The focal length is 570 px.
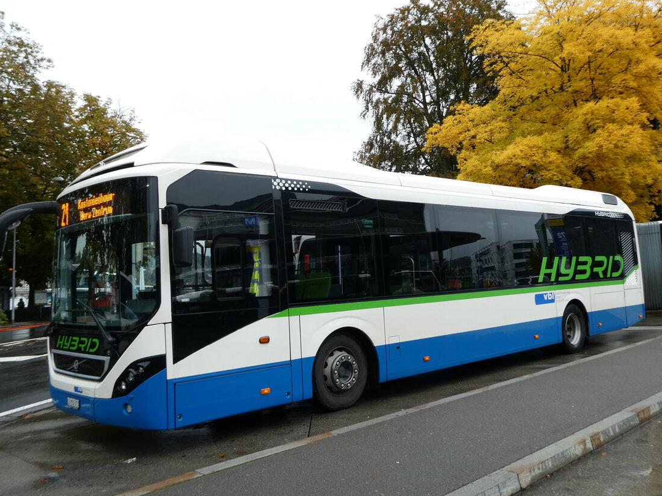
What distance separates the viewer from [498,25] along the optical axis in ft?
60.3

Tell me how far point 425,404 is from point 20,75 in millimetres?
24138

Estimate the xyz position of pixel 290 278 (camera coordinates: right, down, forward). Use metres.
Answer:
(-0.47, 0.35, 6.58)

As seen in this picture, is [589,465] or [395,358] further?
[395,358]

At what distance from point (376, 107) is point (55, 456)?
85.3ft

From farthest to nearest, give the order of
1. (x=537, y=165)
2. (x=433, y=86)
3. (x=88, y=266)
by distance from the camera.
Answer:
1. (x=433, y=86)
2. (x=537, y=165)
3. (x=88, y=266)

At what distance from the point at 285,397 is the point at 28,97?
921 inches

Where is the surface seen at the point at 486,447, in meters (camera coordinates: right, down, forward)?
(1.41, 1.81, 5.15)

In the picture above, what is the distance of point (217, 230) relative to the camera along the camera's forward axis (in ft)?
19.7

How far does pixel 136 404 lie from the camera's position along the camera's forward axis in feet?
17.5

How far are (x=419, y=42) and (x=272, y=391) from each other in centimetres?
2596

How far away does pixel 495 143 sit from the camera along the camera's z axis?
18026 mm

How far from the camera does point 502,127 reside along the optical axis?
1787 cm

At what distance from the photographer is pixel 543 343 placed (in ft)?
33.9

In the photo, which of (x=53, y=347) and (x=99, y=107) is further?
(x=99, y=107)

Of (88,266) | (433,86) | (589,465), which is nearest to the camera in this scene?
(589,465)

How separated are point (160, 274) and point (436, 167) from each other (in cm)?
2496

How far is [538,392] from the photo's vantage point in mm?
7315

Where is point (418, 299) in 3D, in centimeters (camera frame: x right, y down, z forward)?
(123, 73, 804)

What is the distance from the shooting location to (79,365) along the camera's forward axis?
5.84m

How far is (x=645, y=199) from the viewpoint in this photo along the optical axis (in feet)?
58.1

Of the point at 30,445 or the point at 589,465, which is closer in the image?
the point at 589,465

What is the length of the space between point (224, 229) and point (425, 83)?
2475 cm
